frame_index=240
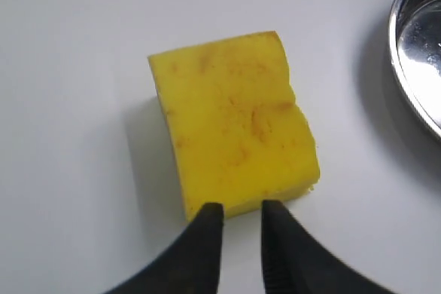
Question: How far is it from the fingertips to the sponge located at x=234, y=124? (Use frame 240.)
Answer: 14.6 centimeters.

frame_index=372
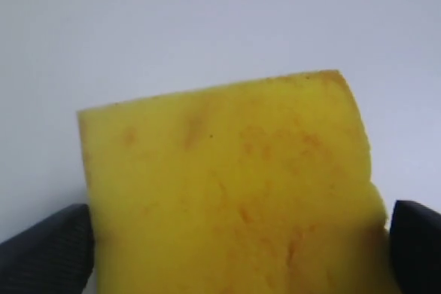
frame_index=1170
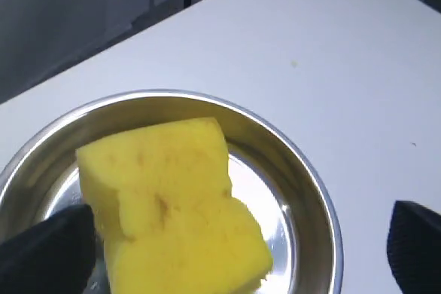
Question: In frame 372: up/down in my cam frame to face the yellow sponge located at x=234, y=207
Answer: Up.

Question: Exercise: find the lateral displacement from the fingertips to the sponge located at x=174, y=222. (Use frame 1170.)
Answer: 4.1 centimeters to the left.

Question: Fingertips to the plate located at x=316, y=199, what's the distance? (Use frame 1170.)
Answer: 18.2 centimeters.

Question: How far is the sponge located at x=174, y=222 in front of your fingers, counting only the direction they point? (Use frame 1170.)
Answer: 9.4 centimeters.

